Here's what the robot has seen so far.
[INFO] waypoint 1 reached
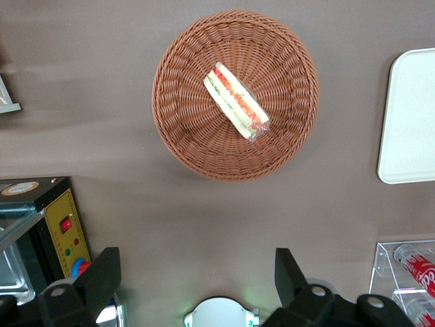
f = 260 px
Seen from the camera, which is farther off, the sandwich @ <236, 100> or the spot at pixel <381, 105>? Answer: spot at pixel <381, 105>
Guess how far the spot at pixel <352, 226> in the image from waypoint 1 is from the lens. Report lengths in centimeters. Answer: 61.5
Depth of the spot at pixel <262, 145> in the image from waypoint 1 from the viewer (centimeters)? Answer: 53.3
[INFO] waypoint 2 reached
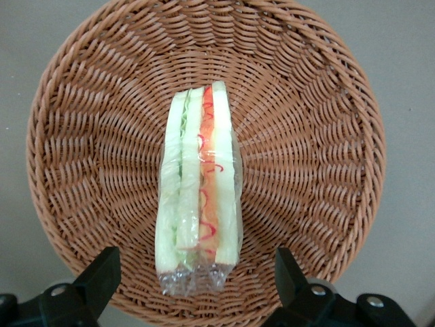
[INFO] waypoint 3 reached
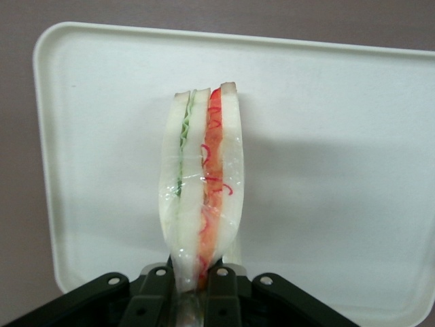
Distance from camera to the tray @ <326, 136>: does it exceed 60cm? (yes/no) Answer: no
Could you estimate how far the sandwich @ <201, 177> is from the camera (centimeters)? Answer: 14.6
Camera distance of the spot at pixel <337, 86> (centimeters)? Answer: 22.0
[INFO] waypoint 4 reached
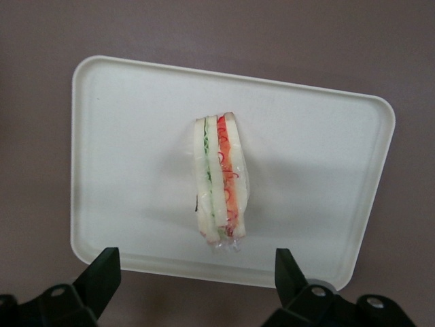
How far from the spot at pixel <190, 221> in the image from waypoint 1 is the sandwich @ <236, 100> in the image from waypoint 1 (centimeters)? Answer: 31.5
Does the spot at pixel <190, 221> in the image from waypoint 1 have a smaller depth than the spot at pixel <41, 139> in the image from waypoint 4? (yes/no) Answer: no
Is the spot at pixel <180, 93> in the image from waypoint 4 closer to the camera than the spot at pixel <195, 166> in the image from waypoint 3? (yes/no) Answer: no
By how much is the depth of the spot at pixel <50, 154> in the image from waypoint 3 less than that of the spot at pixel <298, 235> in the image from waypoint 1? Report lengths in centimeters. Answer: 38.4
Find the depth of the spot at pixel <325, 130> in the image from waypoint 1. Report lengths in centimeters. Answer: 53.6
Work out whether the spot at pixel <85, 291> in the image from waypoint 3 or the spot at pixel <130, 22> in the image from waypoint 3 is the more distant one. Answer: spot at pixel <130, 22> in the image from waypoint 3
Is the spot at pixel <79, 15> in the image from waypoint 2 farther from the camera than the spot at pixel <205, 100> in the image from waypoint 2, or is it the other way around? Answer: spot at pixel <79, 15> in the image from waypoint 2
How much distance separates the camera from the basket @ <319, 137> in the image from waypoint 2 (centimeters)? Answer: 24.3
